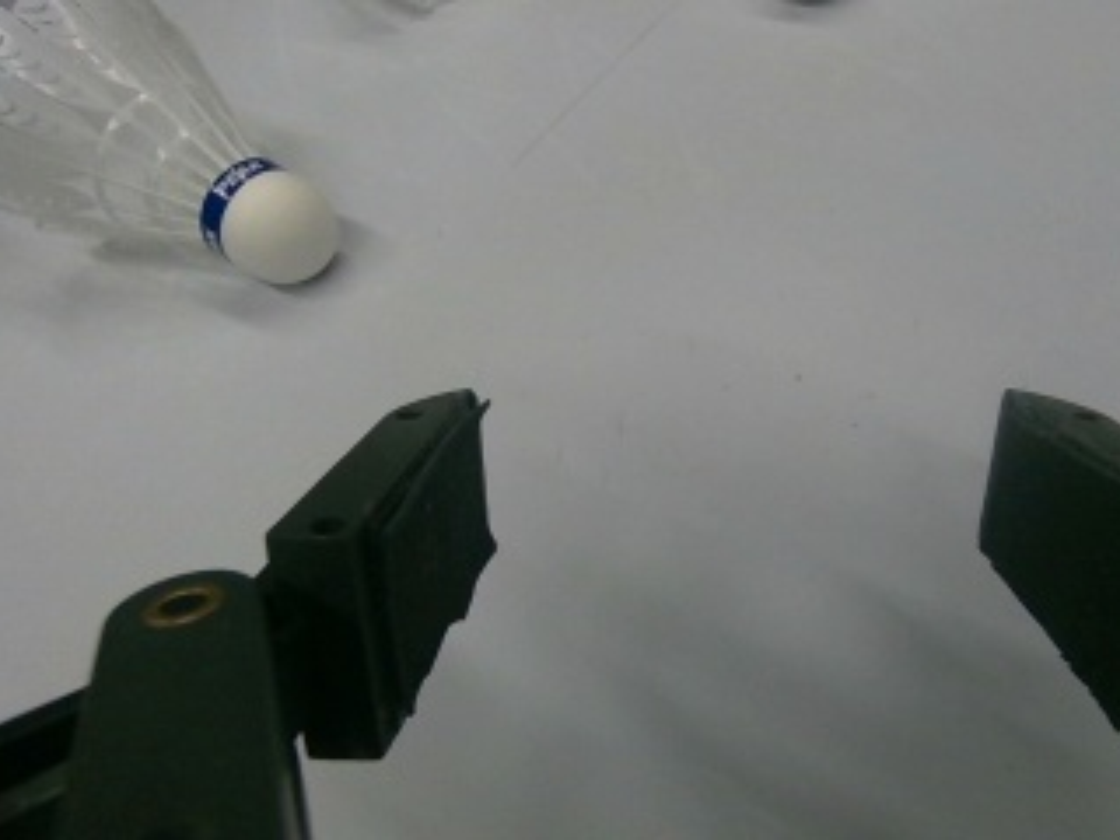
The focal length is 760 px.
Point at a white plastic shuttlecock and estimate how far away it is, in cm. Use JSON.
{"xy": [85, 124], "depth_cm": 16.7}
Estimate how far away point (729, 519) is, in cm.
13.2
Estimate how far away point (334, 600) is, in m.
0.07
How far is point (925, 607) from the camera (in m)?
0.12
